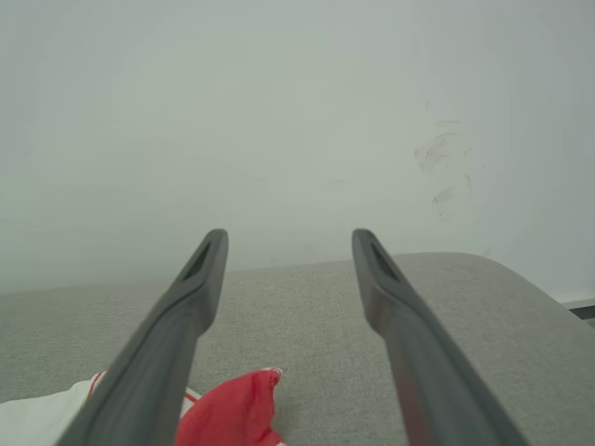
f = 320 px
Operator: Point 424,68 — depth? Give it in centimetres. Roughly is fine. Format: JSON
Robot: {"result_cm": 53}
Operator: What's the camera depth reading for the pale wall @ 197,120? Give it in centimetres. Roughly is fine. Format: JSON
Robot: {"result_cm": 54}
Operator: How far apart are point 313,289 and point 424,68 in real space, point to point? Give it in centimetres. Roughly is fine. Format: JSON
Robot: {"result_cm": 42}
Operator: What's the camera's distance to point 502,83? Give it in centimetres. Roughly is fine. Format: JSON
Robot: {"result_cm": 55}
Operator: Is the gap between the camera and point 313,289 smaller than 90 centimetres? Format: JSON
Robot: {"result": true}
